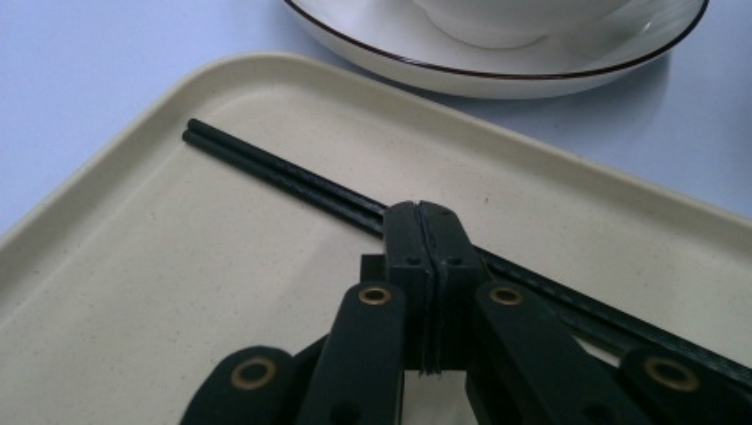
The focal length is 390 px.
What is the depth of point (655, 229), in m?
0.119
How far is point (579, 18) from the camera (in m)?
0.117
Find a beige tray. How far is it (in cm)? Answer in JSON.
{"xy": [171, 266], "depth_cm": 10.9}
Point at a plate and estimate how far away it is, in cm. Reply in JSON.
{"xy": [380, 32], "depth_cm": 16.0}
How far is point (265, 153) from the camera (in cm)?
12.6
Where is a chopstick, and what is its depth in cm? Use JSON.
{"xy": [603, 324], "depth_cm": 10.2}
